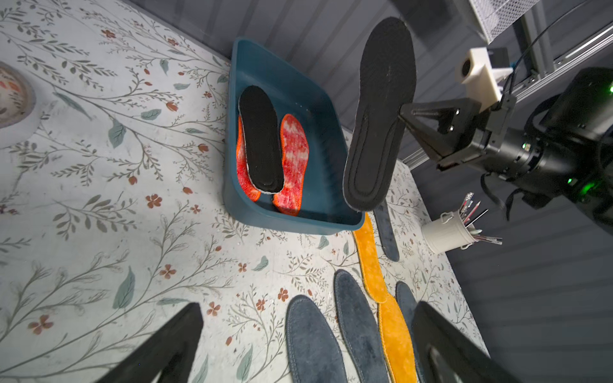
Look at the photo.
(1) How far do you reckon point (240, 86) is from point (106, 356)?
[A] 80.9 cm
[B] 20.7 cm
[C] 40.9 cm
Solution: C
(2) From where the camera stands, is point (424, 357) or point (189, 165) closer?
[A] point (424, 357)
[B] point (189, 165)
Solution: A
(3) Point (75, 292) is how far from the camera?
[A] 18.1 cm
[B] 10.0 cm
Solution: A
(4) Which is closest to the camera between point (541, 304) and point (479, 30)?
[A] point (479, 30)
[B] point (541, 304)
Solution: A
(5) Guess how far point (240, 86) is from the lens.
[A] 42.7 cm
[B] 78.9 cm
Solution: A
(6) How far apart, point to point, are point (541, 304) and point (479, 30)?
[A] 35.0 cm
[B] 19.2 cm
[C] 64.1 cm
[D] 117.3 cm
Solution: C
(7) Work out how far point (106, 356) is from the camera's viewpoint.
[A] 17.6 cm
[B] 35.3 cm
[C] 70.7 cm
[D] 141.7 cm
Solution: A
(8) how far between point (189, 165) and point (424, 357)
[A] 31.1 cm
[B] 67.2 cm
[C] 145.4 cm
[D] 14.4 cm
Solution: A
